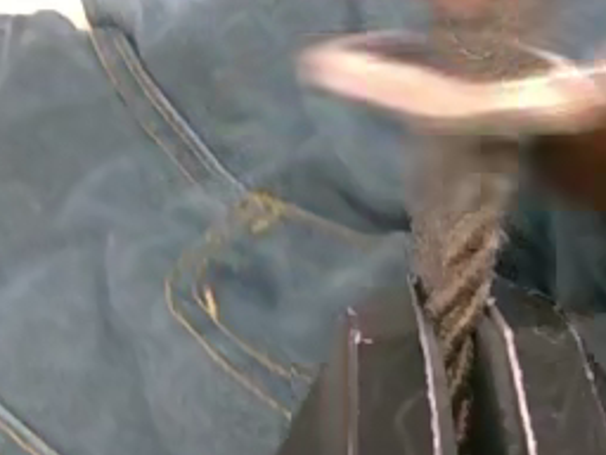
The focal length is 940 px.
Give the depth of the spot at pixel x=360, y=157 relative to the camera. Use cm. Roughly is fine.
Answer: 22cm
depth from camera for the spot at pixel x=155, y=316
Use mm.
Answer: 211mm
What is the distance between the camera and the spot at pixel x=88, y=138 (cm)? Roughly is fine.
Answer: 28cm
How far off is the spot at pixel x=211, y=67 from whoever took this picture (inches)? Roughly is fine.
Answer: 11in
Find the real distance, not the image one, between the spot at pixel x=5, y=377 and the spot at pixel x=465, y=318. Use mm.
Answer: 162mm
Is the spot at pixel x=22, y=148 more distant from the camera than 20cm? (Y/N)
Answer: Y
